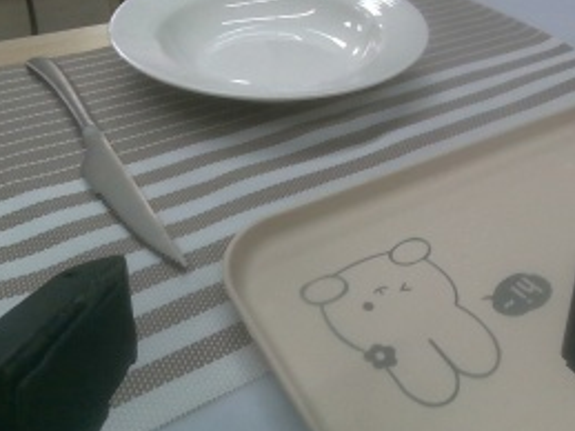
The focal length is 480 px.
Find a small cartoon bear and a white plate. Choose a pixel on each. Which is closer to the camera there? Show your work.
Small cartoon bear: pixel (394, 314), depth ~ 20.0 cm
White plate: pixel (267, 38), depth ~ 36.0 cm
Compare the depths: 20.0 < 36.0
Closer to the camera: small cartoon bear
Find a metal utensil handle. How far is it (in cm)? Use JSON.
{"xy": [41, 65], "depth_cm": 32.6}
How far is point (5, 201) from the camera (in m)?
0.240
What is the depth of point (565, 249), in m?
0.230
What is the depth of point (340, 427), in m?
0.166
